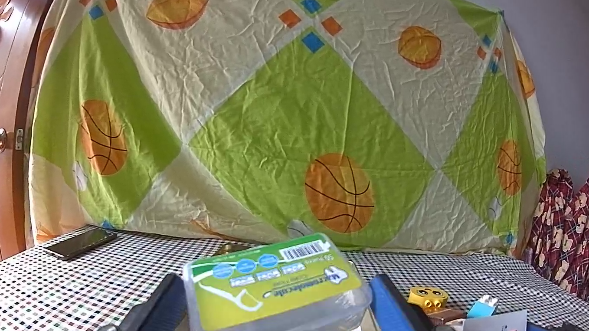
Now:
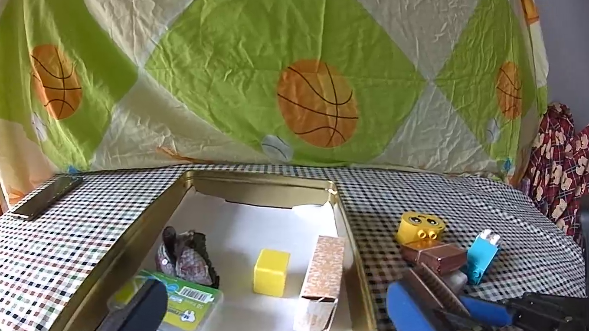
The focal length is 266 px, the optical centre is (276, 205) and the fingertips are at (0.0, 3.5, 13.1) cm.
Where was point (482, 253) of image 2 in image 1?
[481, 314]
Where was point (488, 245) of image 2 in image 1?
[486, 307]
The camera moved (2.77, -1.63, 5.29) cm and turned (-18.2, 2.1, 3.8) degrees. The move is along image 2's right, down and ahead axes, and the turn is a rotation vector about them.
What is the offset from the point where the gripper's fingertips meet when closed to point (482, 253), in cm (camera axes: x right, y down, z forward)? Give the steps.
Match in image 1: (481, 314)
Lens distortion: too large to triangulate
Estimated depth: about 22.5 cm
Right of the camera: about 23.0 cm
Down from the camera: about 5.3 cm
Offset = (right, down, depth) - fingertips = (23.0, 5.3, 22.5) - (0.0, 3.5, 13.1) = (23.0, 1.8, 9.4) cm
Would closing now pinch that exact spot? no
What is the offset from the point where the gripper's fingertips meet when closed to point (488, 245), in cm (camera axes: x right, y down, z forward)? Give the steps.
Match in image 1: (486, 307)
Lens distortion: too large to triangulate
Estimated depth: about 22.8 cm
Right of the camera: about 24.1 cm
Down from the camera: about 4.5 cm
Offset = (right, down, depth) - fingertips = (24.1, 4.5, 22.8) - (0.0, 3.5, 13.1) = (24.1, 1.0, 9.7) cm
Would closing now pinch that exact spot? no
